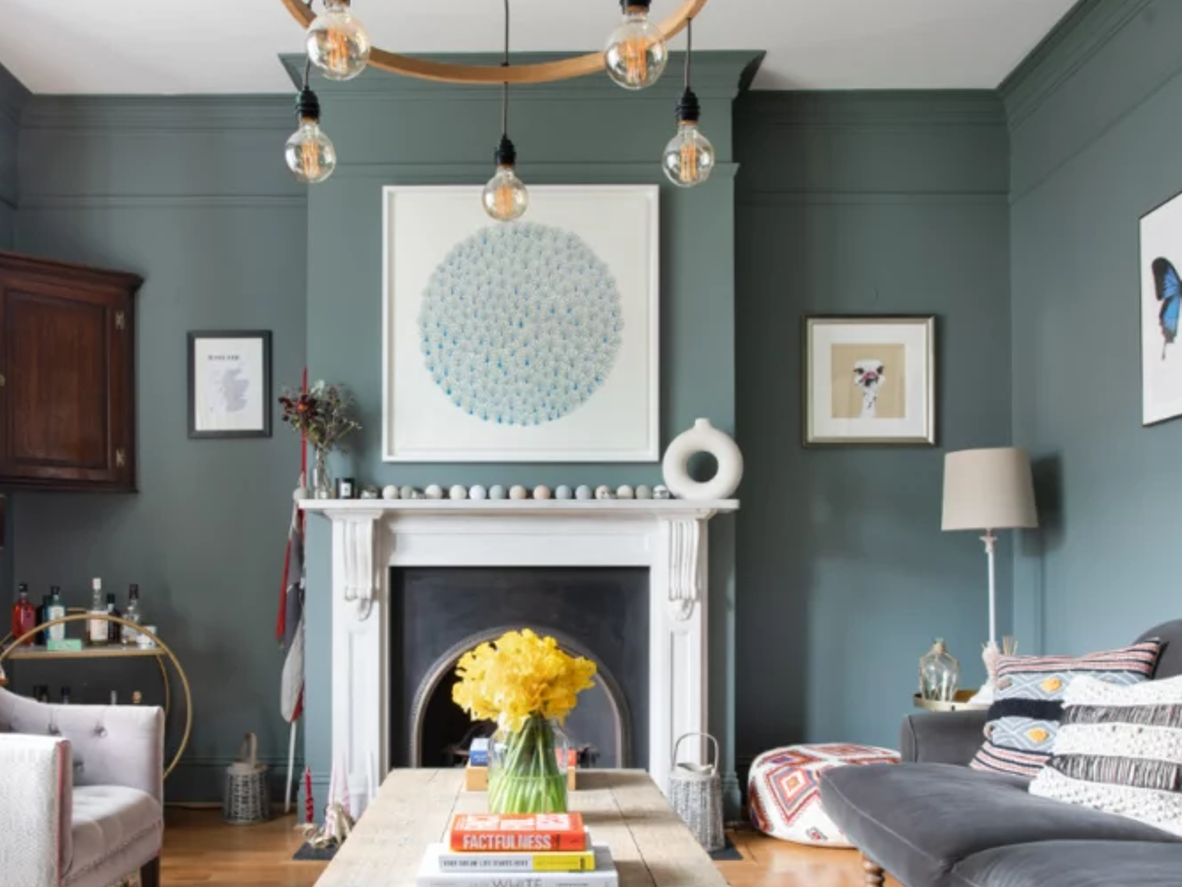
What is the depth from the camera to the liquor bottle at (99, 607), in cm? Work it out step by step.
Edge pixels: (99, 577), (99, 645)
Real size parallel to the image plane ≈ 27.8 cm
Size in pixels = 645 − 577 = 68 px
Focal length ≈ 1050 px
Distance from the camera = focal length × real size / size in pixels = 1050 × 27.8 / 68 = 429.3 cm
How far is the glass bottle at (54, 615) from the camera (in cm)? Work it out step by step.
Edge pixels: (55, 585), (55, 645)
Real size parallel to the image plane ≈ 24.4 cm
Size in pixels = 645 − 585 = 60 px
Distance from the camera = focal length × real size / size in pixels = 1050 × 24.4 / 60 = 427.0 cm
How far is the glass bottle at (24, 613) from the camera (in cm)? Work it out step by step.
Edge pixels: (26, 582), (23, 643)
Real size parallel to the image plane ≈ 24.8 cm
Size in pixels = √((26 − 23)² + (643 − 582)²) = 61 px
Distance from the camera = focal length × real size / size in pixels = 1050 × 24.8 / 61 = 426.9 cm
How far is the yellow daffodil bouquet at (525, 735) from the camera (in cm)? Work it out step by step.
Edge pixels: (523, 628), (523, 814)
Real size parallel to the image plane ≈ 35.1 cm
Size in pixels = 814 − 628 = 186 px
Distance from the camera = focal length × real size / size in pixels = 1050 × 35.1 / 186 = 198.1 cm
